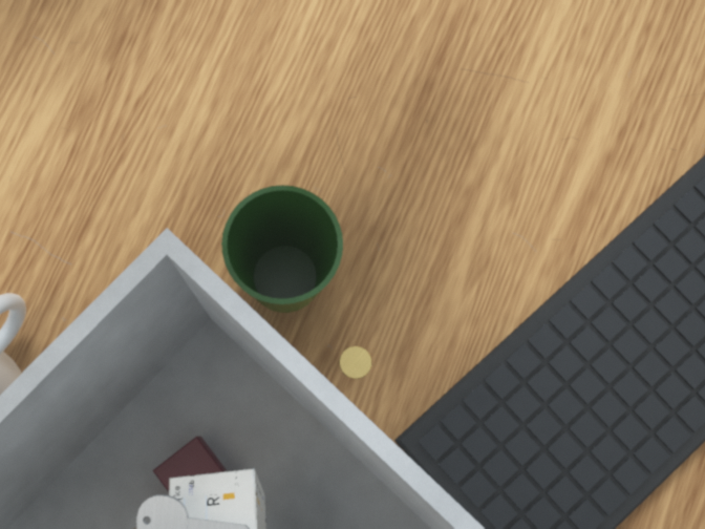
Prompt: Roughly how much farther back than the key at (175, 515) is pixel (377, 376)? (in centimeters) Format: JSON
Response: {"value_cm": 17.7}

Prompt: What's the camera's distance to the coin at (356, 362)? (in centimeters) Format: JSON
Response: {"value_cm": 63.4}

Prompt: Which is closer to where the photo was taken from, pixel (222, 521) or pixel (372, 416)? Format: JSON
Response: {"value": "pixel (222, 521)"}

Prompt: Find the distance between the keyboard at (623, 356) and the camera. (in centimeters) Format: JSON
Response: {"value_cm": 62.9}

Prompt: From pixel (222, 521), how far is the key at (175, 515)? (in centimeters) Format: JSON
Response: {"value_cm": 2.6}

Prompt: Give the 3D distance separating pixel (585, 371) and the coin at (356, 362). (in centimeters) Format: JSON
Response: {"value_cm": 14.5}

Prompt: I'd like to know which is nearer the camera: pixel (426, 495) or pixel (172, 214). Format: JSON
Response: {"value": "pixel (426, 495)"}

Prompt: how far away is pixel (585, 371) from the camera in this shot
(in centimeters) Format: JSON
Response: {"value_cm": 62.6}

